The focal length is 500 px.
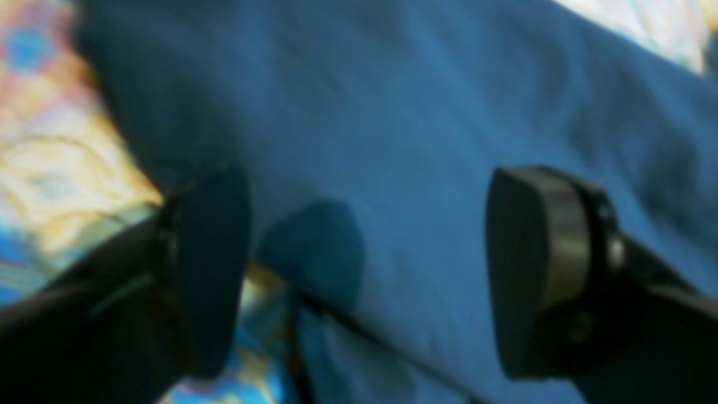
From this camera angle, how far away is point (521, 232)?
0.088m

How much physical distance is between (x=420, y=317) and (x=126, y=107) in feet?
0.429

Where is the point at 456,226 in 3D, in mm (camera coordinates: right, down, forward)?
(38, 10, 193)

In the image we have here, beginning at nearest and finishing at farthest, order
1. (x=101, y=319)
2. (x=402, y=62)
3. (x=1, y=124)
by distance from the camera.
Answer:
(x=101, y=319) → (x=1, y=124) → (x=402, y=62)

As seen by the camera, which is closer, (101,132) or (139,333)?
(139,333)

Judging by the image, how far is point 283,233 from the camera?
0.185 m

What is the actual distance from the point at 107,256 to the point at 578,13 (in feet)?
0.816

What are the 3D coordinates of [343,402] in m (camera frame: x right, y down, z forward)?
(-0.006, 0.077, 0.187)

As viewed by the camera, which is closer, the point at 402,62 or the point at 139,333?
the point at 139,333

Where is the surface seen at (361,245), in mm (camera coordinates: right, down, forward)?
(1, 17, 191)

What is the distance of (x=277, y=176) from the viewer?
0.188 meters

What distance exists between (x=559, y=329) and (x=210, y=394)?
0.475ft

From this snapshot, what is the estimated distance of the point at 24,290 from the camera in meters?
0.169

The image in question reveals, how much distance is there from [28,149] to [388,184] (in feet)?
0.412

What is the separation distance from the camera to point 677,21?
278mm

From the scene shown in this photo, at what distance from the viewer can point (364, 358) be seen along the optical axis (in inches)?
7.47

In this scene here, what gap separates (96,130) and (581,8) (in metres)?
0.232

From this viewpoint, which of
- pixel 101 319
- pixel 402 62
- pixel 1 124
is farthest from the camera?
pixel 402 62

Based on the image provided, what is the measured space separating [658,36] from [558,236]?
25.8 centimetres

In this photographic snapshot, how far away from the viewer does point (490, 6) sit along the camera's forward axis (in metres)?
0.229

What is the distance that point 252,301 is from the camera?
191 millimetres

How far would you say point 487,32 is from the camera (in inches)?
8.74
